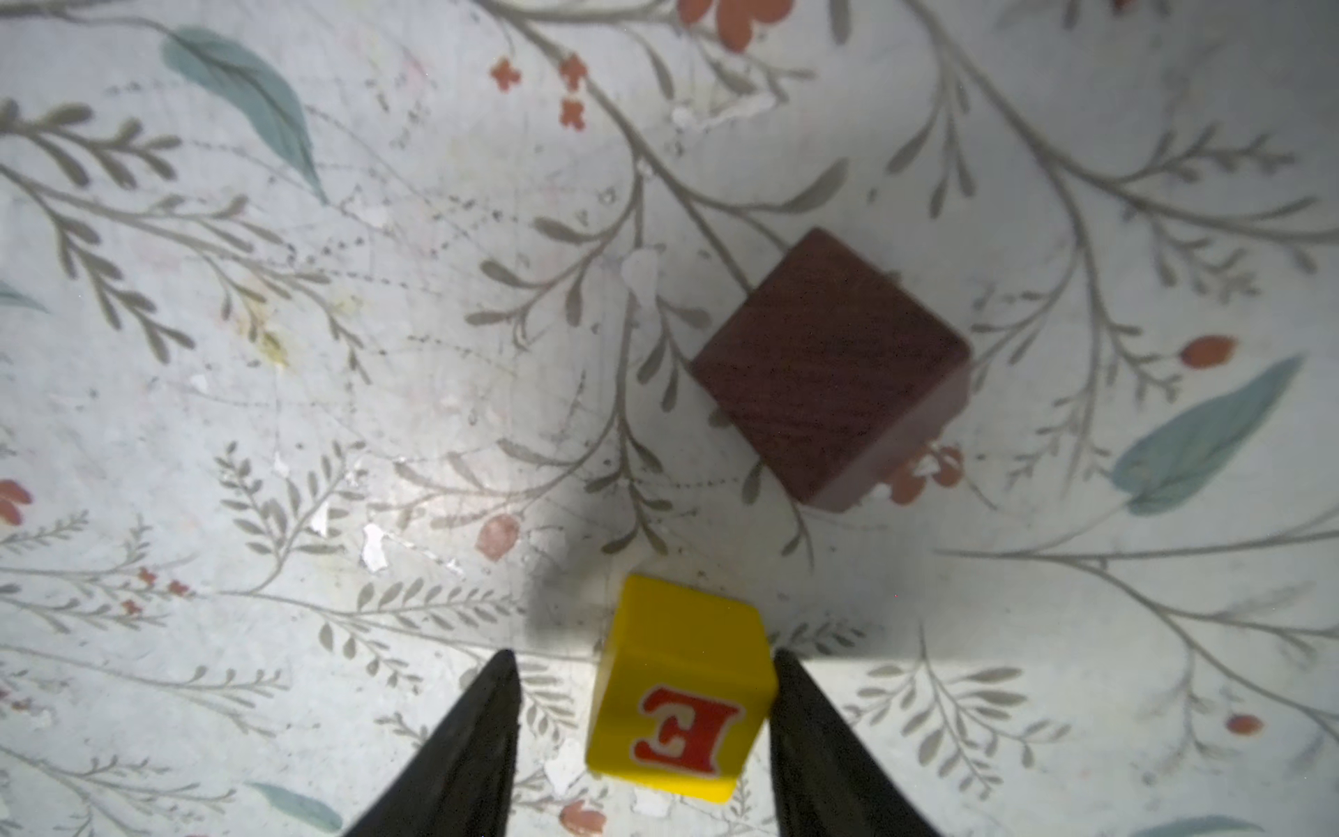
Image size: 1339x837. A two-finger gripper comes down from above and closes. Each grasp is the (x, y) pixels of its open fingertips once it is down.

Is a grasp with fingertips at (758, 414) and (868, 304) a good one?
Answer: No

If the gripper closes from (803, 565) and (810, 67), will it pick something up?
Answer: No

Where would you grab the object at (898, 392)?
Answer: [[739, 493], [925, 223]]

